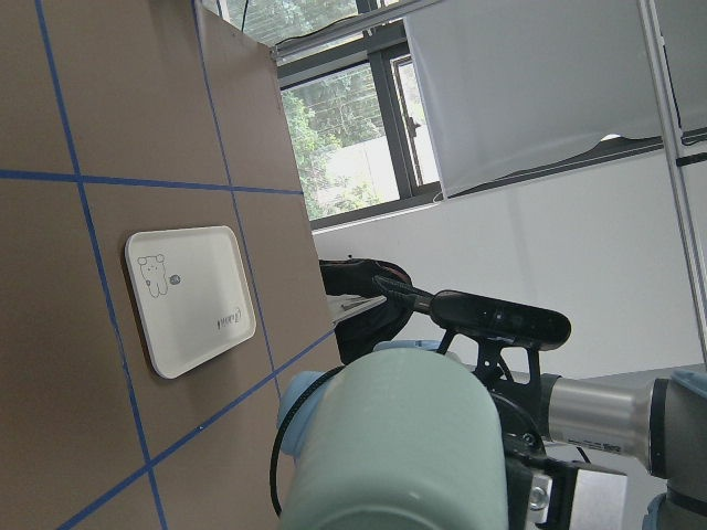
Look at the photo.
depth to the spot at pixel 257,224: 1136 mm
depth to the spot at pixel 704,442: 531 mm
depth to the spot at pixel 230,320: 953 mm
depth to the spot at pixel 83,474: 597 mm
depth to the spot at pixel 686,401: 553 mm
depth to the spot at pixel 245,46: 1248 mm
